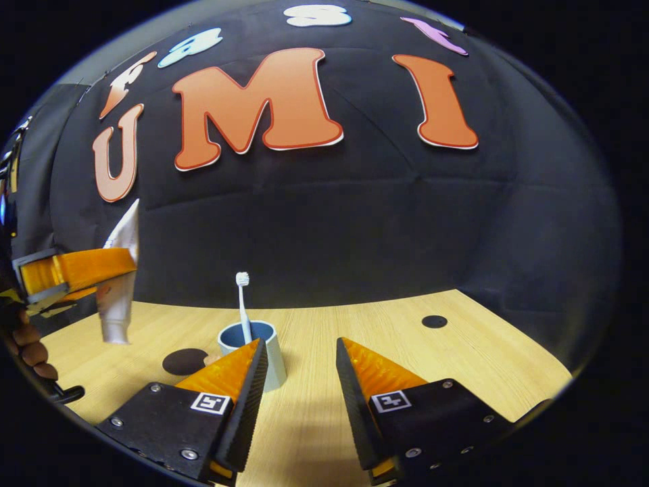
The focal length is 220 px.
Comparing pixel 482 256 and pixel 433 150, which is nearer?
pixel 433 150

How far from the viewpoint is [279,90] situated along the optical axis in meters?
0.306

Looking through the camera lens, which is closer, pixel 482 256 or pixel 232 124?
pixel 232 124

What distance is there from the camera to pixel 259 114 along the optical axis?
325mm

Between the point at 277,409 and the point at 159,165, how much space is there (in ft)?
1.869

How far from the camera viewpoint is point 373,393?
0.072 metres

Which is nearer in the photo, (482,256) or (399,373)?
(399,373)

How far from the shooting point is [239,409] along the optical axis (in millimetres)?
57

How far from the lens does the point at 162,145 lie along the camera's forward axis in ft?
1.109

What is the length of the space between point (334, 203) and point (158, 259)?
0.474m

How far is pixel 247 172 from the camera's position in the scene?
37.6 centimetres

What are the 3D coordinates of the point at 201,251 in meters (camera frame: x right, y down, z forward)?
(-0.283, 0.021, 0.444)

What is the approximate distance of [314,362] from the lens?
0.980 ft

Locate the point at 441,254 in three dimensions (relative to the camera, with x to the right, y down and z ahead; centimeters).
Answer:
(27.1, 2.7, 44.6)

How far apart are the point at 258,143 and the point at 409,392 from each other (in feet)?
1.420

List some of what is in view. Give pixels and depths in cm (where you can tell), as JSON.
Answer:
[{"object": "toothbrush", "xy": [243, 304]}, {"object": "blue cup", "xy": [273, 364], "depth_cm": 22.7}, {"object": "dark round coaster", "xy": [186, 360], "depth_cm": 27.5}, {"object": "pale wooden desktop", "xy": [336, 405], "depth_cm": 19.8}]

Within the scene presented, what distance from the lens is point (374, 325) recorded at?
1.317 ft

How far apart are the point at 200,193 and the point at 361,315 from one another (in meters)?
0.458
